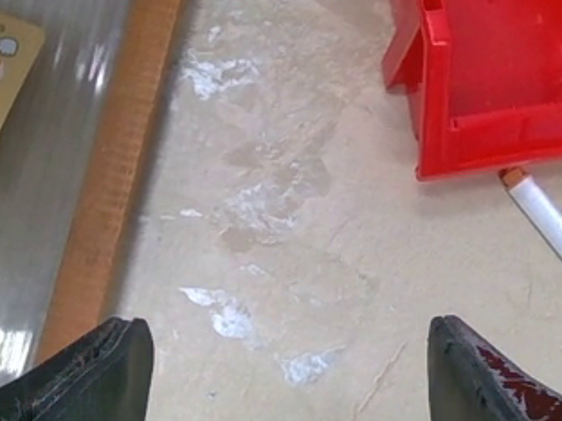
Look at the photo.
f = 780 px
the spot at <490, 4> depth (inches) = 15
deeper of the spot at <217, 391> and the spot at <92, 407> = spot at <217, 391>
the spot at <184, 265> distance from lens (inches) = 13
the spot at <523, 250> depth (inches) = 14
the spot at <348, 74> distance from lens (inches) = 14
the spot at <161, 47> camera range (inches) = 13
